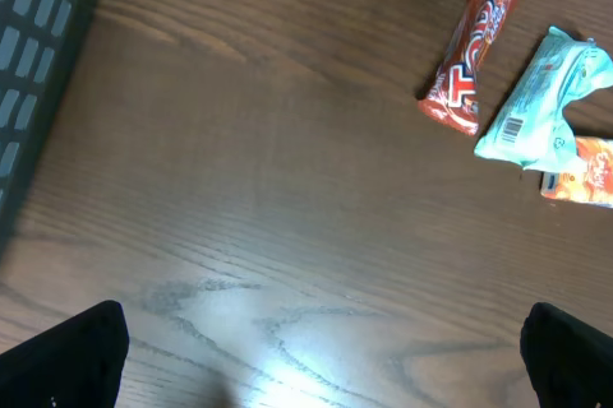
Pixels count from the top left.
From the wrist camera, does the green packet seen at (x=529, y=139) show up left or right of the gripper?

right

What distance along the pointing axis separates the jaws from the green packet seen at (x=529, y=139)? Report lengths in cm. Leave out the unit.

24.2

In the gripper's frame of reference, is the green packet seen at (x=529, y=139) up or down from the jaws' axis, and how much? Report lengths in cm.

4.5 down

